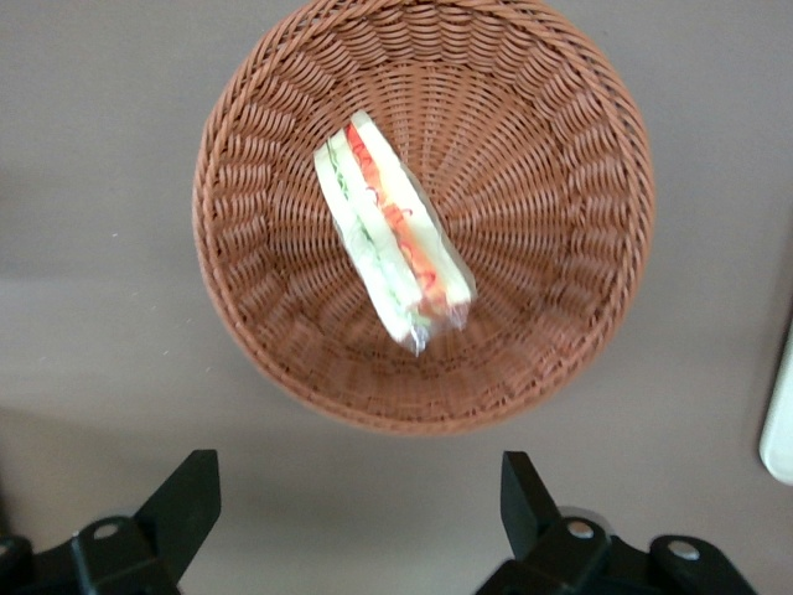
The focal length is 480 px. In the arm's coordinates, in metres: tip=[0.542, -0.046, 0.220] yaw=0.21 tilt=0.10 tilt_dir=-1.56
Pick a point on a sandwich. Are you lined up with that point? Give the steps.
Sandwich: pixel (390, 231)
Where the gripper would land: (388, 296)
Offset right in the picture: about 0.006 m
Offset up in the picture: about 0.062 m
Picture right, in the arm's axes = (cos(yaw), sin(yaw)) = (cos(0.21), sin(0.21)) = (0.978, 0.208)
Picture up, in the arm's axes = (-sin(yaw), cos(yaw)) = (-0.208, 0.978)
Move = offset right * picture right + offset up * picture up = 0.006 * (0.978, 0.208) + 0.062 * (-0.208, 0.978) = (-0.007, 0.062) m
Goal = tip + move = (0.542, -0.046) + (-0.007, 0.062) = (0.535, 0.016) m
Length of the move = sqrt((-0.007)^2 + 0.062^2) = 0.062 m
Lined up (within 0.02 m)? 0.062 >= 0.02, so no
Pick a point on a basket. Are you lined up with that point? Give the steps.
Basket: pixel (547, 187)
Where the gripper would land: (388, 296)
Offset right in the picture: about 0.113 m
Offset up in the picture: about 0.082 m
Picture right, in the arm's axes = (cos(yaw), sin(yaw)) = (cos(0.21), sin(0.21)) = (0.978, 0.208)
Picture up, in the arm's axes = (-sin(yaw), cos(yaw)) = (-0.208, 0.978)
Move = offset right * picture right + offset up * picture up = 0.113 * (0.978, 0.208) + 0.082 * (-0.208, 0.978) = (0.093, 0.104) m
Goal = tip + move = (0.542, -0.046) + (0.093, 0.104) = (0.635, 0.058) m
Length of the move = sqrt(0.093^2 + 0.104^2) = 0.140 m
Lined up (within 0.02 m)? 0.140 >= 0.02, so no
